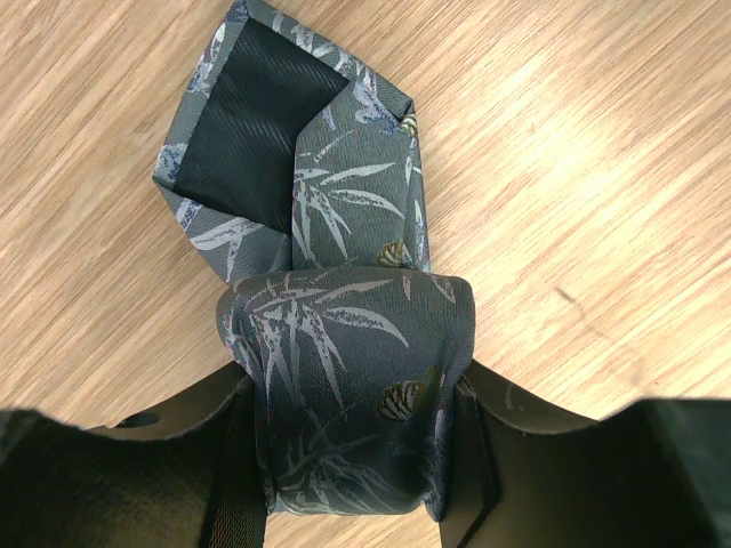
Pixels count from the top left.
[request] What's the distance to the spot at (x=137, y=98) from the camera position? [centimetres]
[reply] Seen from the camera, the spot at (x=137, y=98) lies at a depth of 13.0 centimetres.
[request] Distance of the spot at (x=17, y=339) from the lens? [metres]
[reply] The spot at (x=17, y=339) has a depth from the camera of 0.150 metres.
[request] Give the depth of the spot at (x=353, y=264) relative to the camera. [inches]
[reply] Measured from the camera, the spot at (x=353, y=264) is 4.8 inches away.
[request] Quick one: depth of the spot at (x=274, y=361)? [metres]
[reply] The distance from the camera to the spot at (x=274, y=361) is 0.094 metres.
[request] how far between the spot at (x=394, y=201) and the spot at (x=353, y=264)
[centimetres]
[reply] Measured point to point, the spot at (x=394, y=201) and the spot at (x=353, y=264) are 2.1 centimetres apart.
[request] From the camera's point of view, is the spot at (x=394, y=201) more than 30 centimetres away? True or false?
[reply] false
